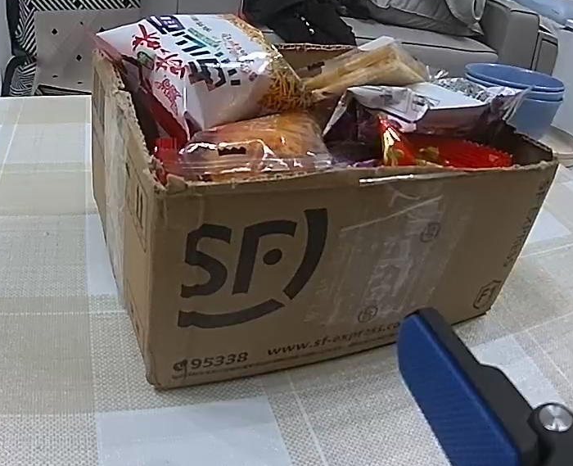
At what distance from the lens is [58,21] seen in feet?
7.613

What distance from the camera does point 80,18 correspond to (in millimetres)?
2356

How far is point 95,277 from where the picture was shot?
0.343 meters

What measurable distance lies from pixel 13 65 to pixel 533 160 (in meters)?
2.547

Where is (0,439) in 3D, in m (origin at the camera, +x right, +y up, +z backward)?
(-0.140, -0.113, -0.215)

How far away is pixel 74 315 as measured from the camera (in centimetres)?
30.6

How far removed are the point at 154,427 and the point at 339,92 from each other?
246mm

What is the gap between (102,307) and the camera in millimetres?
319

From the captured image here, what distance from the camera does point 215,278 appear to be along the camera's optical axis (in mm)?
234

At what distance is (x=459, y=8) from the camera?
2.337m

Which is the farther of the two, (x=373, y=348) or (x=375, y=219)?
(x=373, y=348)

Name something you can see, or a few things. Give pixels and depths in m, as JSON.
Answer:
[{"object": "woven checked tablecloth", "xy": [6, 238], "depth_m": 0.354}, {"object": "cardboard box", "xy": [333, 255], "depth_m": 0.254}]

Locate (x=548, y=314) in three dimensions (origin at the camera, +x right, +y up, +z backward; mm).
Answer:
(213, -71, -366)

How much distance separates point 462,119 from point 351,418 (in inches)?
7.25

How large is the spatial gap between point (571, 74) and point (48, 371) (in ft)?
4.298

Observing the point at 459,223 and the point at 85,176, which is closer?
the point at 459,223

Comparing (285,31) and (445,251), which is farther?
(285,31)

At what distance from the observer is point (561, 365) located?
1.042 ft
